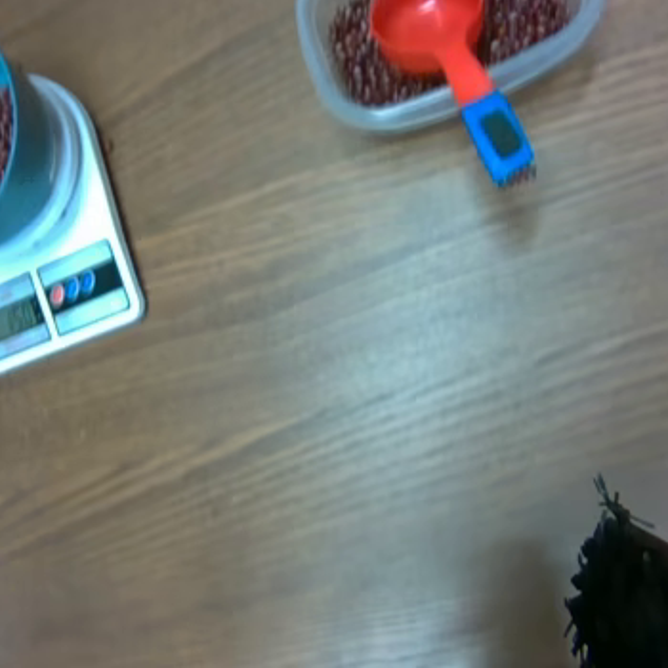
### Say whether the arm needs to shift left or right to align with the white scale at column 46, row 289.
Looks like left.

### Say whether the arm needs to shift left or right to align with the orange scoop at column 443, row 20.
Looks like right.

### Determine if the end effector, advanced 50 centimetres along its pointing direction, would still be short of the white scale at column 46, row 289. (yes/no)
No.

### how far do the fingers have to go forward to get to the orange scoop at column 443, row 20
It's 32.8 centimetres.

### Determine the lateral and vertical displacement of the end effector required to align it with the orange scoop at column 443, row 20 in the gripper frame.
Move the gripper 8.8 centimetres to the right and 8.2 centimetres up.

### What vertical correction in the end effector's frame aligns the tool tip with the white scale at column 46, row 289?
The up/down offset of the white scale at column 46, row 289 from the tool axis, in the end effector's frame, is 10.2 centimetres down.

